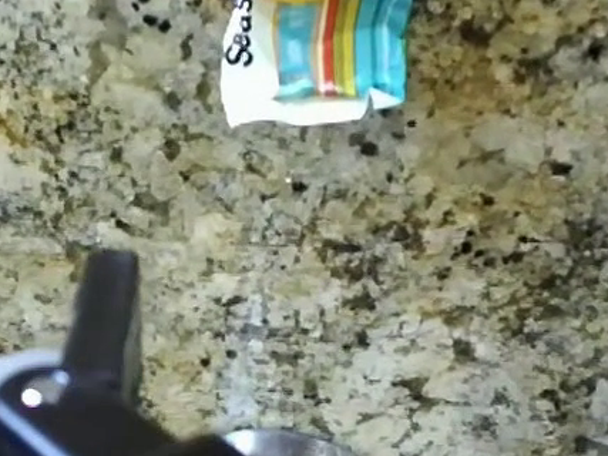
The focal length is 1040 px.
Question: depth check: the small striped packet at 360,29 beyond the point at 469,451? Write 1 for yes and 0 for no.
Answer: 0

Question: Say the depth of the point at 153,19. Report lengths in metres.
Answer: Approx. 0.365 metres

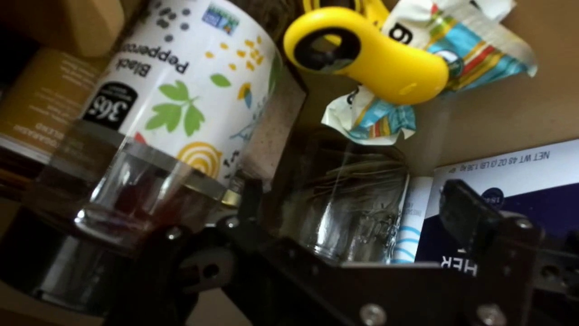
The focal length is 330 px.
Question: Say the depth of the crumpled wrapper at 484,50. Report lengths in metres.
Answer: Approx. 0.125 metres

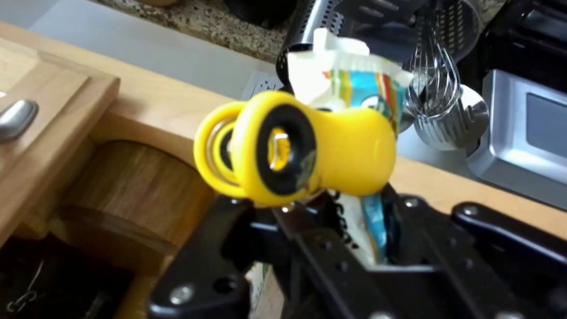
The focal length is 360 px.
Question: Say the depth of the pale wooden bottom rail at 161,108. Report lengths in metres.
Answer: Approx. 0.231 metres

